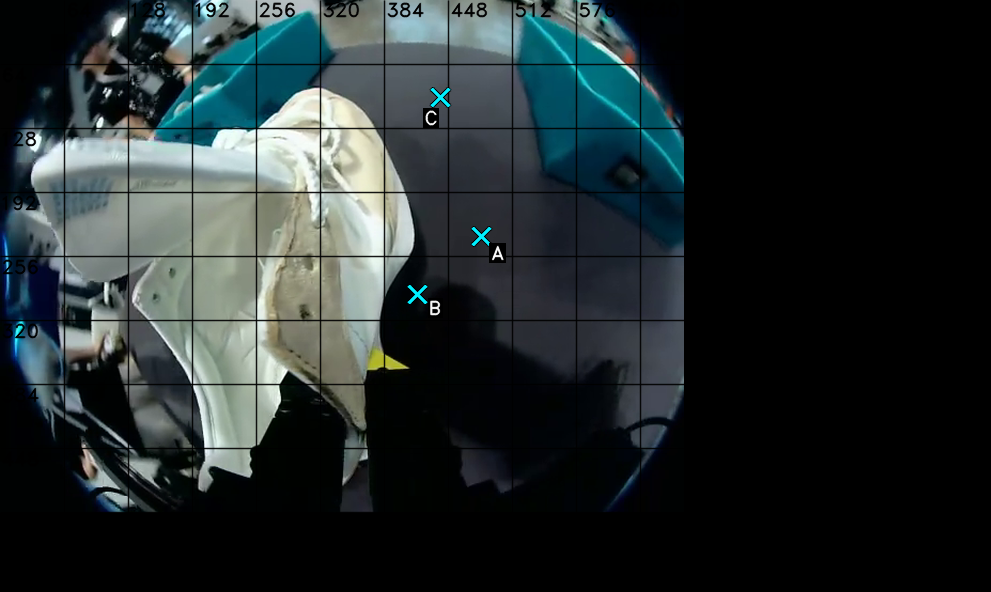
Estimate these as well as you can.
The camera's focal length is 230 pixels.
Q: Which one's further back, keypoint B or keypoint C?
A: Looking at keypoint B and keypoint C, the one further back is keypoint C.
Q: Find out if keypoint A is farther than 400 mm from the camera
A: no
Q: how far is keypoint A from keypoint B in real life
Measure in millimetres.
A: The distance separating keypoint B and keypoint A is roughly 88 mm.
